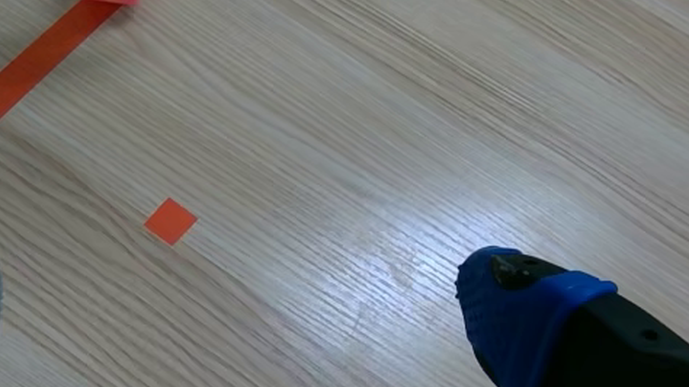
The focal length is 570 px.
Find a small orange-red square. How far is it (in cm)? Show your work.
Position in the image: (172, 218)
Edge pixels: (157, 236), (182, 208)
Size in the image = √((182 − 157)² + (236 − 208)²) = 38 px
Physical size ≈ 2.0 cm
Distance from the camera = focal length × physical size / size in the image = 570 × 2.0 / 38 = 30.0 cm
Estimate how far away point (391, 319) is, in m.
0.30
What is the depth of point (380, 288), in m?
0.30
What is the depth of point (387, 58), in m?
0.35
